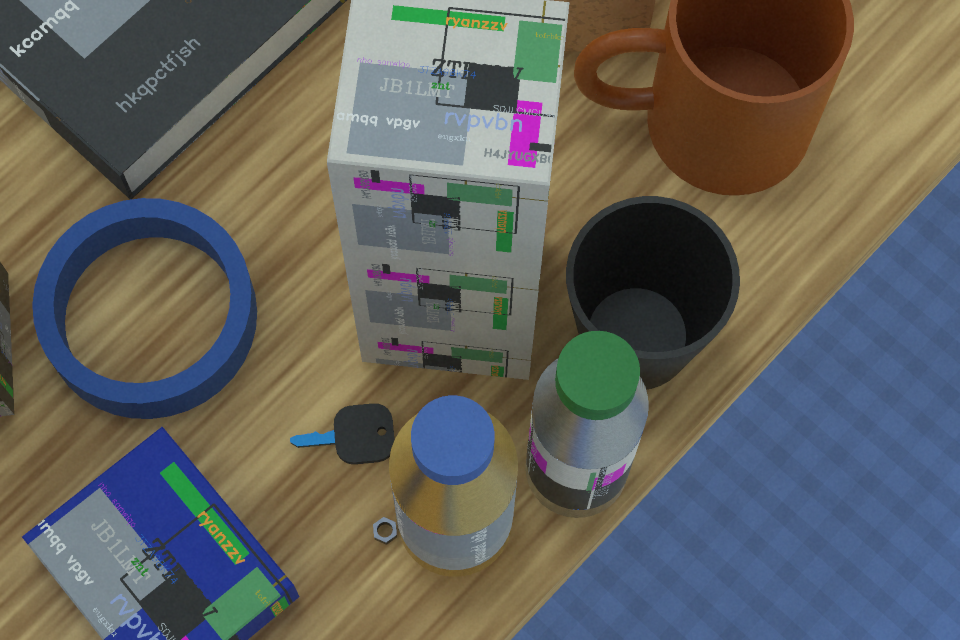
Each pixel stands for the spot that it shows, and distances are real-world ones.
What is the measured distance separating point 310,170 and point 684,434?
208mm

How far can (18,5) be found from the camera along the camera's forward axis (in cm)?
83.3

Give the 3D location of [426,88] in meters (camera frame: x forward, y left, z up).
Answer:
(0.612, 0.018, 0.077)

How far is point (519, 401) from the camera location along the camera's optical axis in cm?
80.3

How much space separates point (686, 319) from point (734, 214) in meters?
0.06

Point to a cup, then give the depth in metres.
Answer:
[653,281], 0.808 metres

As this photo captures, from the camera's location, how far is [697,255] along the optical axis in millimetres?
769

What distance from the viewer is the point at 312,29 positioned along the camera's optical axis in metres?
0.86

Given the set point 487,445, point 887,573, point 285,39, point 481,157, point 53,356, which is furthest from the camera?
point 887,573

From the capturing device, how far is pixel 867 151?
2.765ft

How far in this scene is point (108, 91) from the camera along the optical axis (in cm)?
81.9

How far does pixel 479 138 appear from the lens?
60.6 centimetres

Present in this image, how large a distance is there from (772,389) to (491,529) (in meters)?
0.87

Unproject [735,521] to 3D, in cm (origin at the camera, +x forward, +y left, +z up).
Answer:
(151.1, -21.0, -16.6)

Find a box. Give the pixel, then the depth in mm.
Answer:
[160, 553], 752 mm

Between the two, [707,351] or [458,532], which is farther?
[707,351]

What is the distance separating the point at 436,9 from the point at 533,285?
0.397 ft

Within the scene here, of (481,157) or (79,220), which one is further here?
(79,220)

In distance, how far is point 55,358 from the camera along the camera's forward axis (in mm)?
783
